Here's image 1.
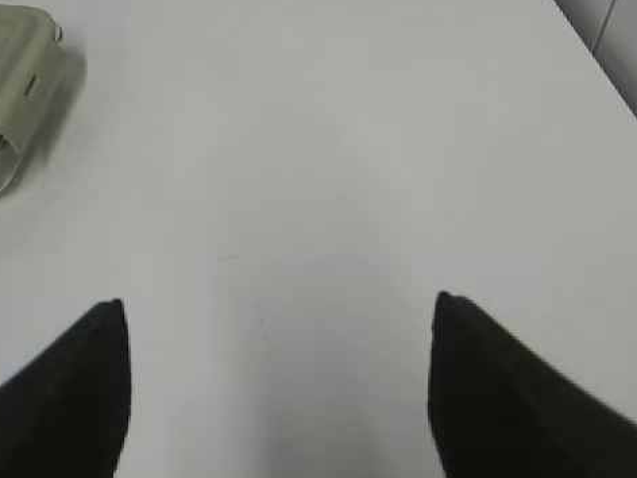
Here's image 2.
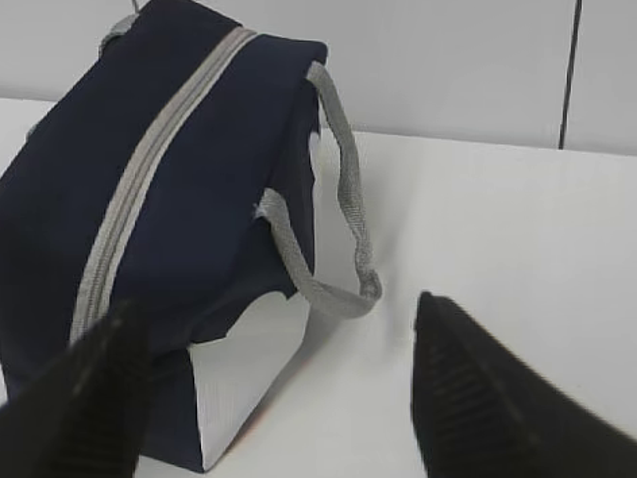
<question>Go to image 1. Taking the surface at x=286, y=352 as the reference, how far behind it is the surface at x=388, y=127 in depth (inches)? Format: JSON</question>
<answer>{"value_in": 3.4}</answer>
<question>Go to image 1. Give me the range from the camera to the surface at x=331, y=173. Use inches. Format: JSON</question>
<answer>{"value_in": 16.7}</answer>
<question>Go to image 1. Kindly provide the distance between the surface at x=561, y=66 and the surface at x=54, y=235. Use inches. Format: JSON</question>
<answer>{"value_in": 14.1}</answer>
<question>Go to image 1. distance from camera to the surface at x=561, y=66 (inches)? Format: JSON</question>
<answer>{"value_in": 18.5}</answer>
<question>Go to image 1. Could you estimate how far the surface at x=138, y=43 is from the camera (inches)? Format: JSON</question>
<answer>{"value_in": 19.5}</answer>
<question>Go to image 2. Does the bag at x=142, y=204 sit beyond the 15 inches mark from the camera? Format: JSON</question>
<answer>{"value": false}</answer>
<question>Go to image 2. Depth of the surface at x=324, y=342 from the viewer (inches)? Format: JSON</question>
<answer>{"value_in": 18.6}</answer>
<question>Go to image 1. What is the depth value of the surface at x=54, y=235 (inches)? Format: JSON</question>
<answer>{"value_in": 15.8}</answer>
